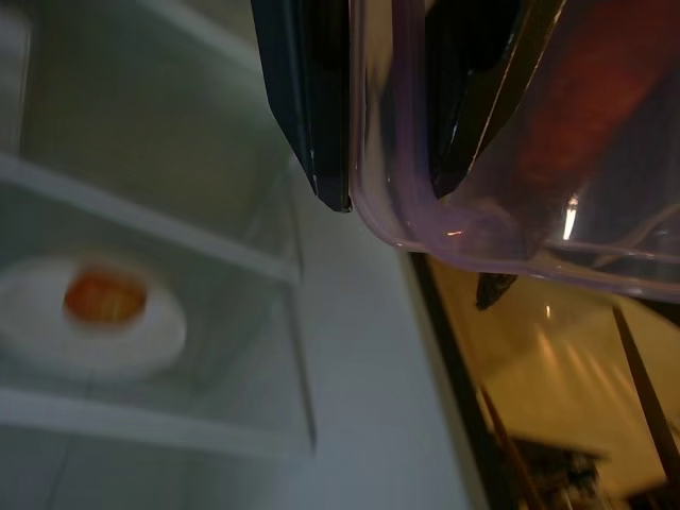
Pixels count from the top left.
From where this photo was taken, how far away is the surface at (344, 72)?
2.6 in

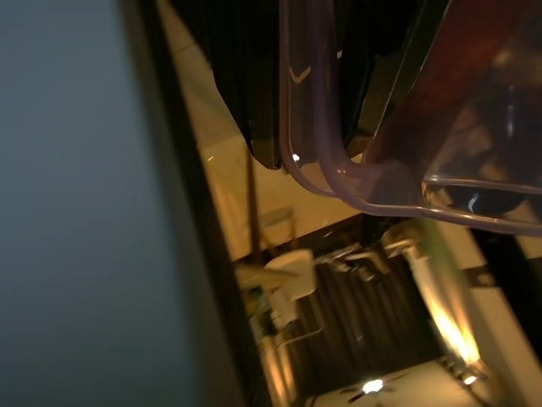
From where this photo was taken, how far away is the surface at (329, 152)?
3.3 in

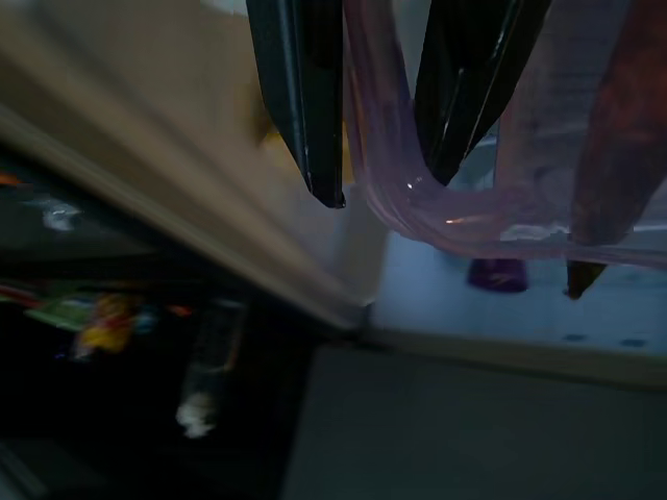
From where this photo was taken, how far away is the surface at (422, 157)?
3.7 in

